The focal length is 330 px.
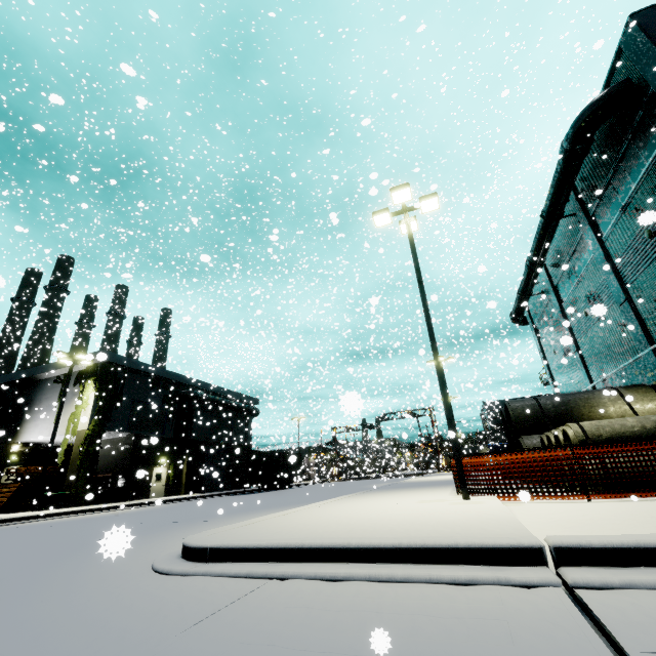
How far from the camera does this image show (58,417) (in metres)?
21.9

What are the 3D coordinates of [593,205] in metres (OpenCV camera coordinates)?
(13.70, -6.31, 16.89)

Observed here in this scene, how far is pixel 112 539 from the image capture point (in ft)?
6.67

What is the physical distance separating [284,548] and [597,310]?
5373 mm

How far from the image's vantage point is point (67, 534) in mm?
9812

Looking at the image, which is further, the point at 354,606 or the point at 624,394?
the point at 624,394

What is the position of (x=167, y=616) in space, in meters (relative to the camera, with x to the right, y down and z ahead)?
(-1.47, 2.65, 3.01)

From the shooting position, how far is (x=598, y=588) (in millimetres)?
2906

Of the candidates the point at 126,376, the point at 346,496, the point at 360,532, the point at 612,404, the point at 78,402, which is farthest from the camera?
the point at 126,376

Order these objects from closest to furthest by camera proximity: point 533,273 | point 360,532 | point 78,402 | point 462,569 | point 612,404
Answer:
1. point 462,569
2. point 360,532
3. point 78,402
4. point 612,404
5. point 533,273

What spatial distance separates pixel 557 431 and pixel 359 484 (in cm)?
2595

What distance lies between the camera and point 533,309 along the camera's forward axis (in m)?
30.6

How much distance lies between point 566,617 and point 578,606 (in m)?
1.04

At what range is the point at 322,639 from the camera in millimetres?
2393

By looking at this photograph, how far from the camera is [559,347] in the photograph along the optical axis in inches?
1033

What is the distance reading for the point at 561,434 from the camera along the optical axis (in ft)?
33.3

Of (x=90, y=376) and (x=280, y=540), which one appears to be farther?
(x=90, y=376)

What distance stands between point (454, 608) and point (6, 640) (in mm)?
3777

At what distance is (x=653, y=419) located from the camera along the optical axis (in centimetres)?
866

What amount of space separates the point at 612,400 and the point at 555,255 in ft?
42.0

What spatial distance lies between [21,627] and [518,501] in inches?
385

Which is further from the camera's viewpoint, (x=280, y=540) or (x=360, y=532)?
(x=360, y=532)

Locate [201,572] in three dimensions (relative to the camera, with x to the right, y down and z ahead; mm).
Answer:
(-1634, 3156, 4234)
